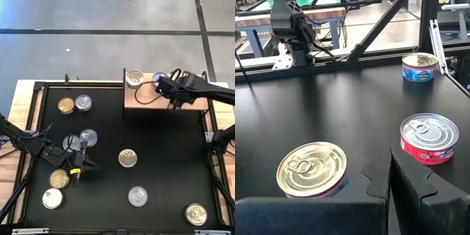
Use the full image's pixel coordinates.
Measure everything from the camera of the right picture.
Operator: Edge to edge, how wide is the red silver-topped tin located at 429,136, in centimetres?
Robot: 8.2 centimetres
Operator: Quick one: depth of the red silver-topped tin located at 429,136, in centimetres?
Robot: 31.1 centimetres
